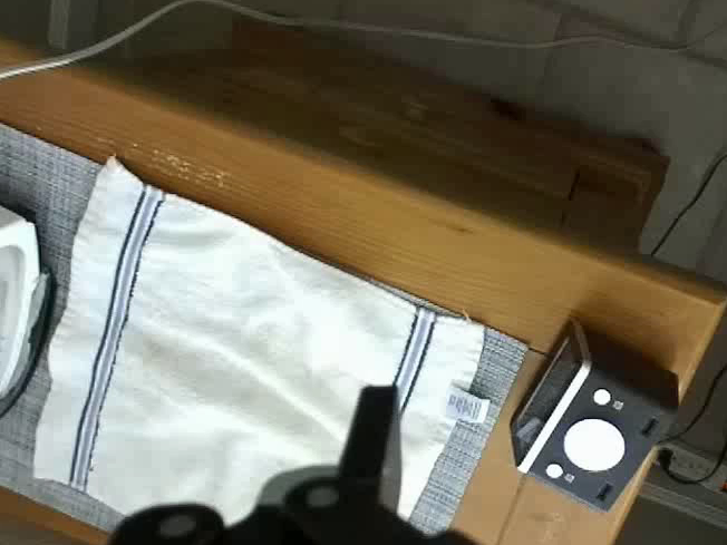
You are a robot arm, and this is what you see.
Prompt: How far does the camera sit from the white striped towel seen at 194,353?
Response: 64 centimetres

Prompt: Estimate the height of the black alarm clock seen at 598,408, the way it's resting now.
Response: 7 centimetres

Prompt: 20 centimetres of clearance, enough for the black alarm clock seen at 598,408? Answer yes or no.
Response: yes

